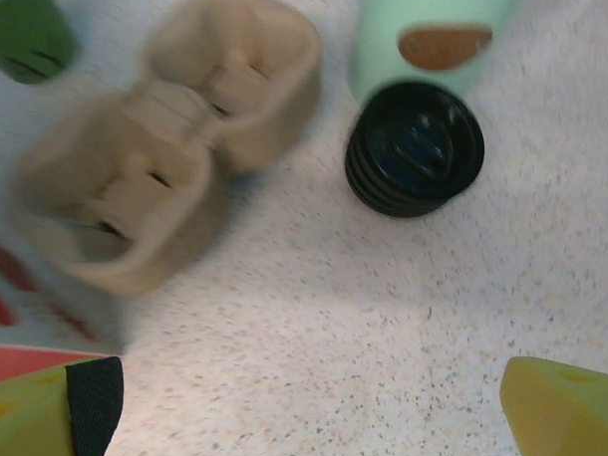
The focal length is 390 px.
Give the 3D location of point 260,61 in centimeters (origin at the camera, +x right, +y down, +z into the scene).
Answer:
(-3.1, -12.1, 28.3)

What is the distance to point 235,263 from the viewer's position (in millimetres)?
288

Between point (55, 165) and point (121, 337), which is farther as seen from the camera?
point (121, 337)

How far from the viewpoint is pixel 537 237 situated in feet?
0.974

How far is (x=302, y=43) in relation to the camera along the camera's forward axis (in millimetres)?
254

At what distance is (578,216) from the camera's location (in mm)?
303

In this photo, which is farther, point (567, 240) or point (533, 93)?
point (533, 93)

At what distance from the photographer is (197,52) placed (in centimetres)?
26.9

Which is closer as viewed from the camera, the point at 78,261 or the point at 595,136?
the point at 78,261

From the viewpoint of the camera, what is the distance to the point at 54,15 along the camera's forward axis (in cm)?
30.4

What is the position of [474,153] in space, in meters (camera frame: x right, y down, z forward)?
(0.116, -0.050, 0.264)

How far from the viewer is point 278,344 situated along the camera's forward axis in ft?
0.880

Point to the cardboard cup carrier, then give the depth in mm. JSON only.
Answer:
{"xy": [171, 150], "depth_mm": 234}

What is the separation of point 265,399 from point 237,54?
245 mm

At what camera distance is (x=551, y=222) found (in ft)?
0.988

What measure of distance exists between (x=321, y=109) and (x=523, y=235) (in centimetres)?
19.1

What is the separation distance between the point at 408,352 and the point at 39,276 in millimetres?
271

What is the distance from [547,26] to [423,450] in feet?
1.281
